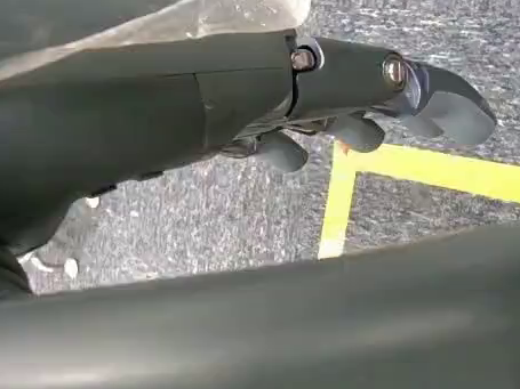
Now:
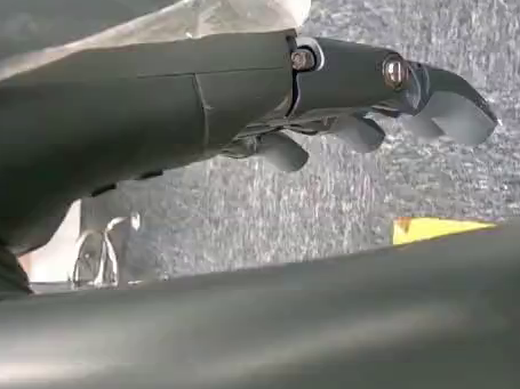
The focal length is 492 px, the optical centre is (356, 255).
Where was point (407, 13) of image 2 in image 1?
out of view
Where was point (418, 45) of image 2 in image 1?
out of view
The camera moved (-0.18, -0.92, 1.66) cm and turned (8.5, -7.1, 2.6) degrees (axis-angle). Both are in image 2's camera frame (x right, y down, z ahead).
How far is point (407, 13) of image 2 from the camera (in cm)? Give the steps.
In image 1: out of view, so can't triangulate
Depth by eye ≈ 69.6 cm
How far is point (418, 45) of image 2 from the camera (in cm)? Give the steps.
In image 1: out of view, so can't triangulate
Depth by eye ≈ 68.6 cm
